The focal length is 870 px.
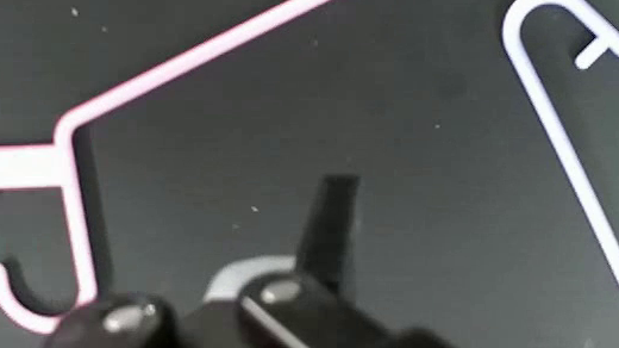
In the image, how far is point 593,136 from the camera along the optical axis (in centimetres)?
36.8

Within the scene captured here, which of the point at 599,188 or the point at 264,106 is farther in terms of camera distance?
the point at 264,106

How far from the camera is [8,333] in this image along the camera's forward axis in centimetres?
48.0

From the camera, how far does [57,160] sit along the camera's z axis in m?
0.440

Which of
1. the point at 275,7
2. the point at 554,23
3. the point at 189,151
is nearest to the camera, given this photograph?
the point at 554,23

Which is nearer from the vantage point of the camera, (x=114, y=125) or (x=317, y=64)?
(x=317, y=64)

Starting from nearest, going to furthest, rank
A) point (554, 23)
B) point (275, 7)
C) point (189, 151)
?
point (554, 23)
point (275, 7)
point (189, 151)

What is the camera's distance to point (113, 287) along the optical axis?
0.457m

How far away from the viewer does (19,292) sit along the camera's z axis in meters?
0.472

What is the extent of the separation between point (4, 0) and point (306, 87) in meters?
0.147

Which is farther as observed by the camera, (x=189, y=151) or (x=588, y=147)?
(x=189, y=151)

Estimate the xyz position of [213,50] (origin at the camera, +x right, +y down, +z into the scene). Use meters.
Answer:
(-0.043, -0.056, 0.404)

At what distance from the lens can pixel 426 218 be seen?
0.401m

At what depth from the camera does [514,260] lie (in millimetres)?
394

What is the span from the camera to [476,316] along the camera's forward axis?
40.6cm

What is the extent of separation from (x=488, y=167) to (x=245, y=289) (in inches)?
11.11

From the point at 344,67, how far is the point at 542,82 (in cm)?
8.8

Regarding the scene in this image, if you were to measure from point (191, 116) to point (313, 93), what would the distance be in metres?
0.060

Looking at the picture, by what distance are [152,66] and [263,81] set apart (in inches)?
2.08

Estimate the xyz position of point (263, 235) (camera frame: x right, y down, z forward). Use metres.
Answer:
(-0.021, 0.029, 0.426)

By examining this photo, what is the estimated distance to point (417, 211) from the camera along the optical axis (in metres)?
0.401

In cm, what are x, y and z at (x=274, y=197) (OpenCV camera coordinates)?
(-1.6, 1.1, 41.9)
